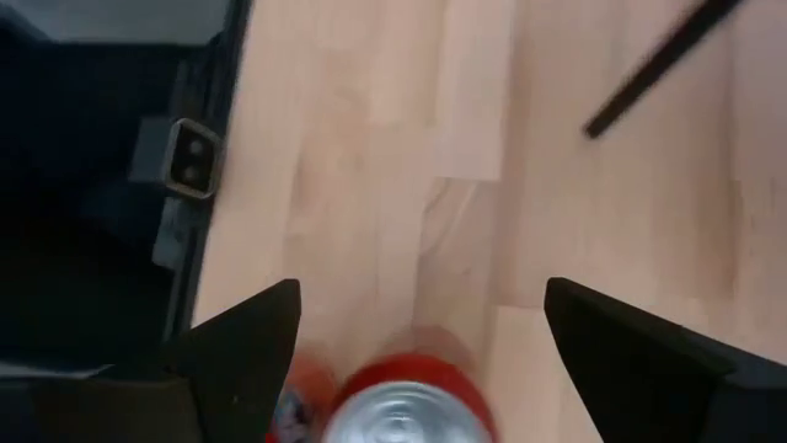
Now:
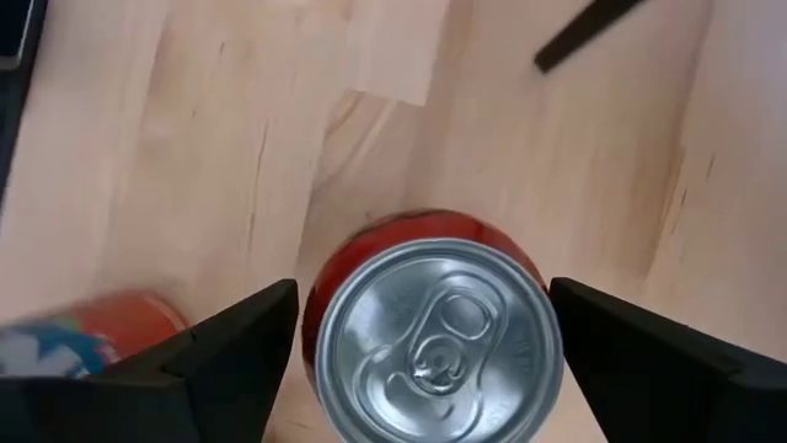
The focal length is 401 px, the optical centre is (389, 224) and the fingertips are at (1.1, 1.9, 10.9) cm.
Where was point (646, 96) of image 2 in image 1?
[691, 143]
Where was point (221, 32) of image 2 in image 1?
[339, 151]
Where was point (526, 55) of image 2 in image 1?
[574, 129]
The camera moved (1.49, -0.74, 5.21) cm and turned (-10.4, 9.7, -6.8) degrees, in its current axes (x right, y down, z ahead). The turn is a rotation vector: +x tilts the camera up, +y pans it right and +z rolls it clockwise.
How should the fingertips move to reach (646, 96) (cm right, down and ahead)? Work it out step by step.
In image 1: (691, 143)
Lens distortion: small
Corrected for the turn = (691, 143) rotated by (10.4, -9.7, 6.8) degrees = (617, 108)
Shift in x = 617 - 646 = -29 px
Pixels from centre = 617 - 389 = 228 px
Depth = (focal length × move right - pixels from centre × move ahead) / shift = (401 × 1.49 - 228 × 5.21) / (-29) = (597.49 - 1187.88) / (-29) = -590.39 / (-29) = 20.4 cm
Right of the camera ≈ 13.2 cm
Down from the camera ≈ -6.6 cm
From the fingertips = (right, down, depth) - fingertips = (13.2, -6.6, 20.4) - (1.1, 1.9, 10.9) = (12.1, -8.5, 9.5) cm
If I closed now, would that point be between the fingertips? no
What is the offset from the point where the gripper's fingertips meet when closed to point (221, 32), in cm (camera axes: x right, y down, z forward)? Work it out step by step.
In image 1: (339, 151)
Lens distortion: small
Corrected for the turn = (339, 151) rotated by (10.4, -9.7, 6.8) degrees = (278, 58)
Shift in x = 278 - 221 = 57 px
Pixels from centre = 278 - 389 = -111 px
Depth = (focal length × move right - pixels from centre × move ahead) / shift = (401 × 1.49 - (-111) × 5.21) / 57 = (597.49 - (-578.31)) / 57 = 1175.8 / 57 = 20.6 cm
Right of the camera ≈ -8.8 cm
Down from the camera ≈ -10.0 cm
From the fingertips = (right, down, depth) - fingertips = (-8.8, -10.0, 20.6) - (1.1, 1.9, 10.9) = (-9.9, -11.9, 9.7) cm
If I closed now, would that point be between the fingertips? no
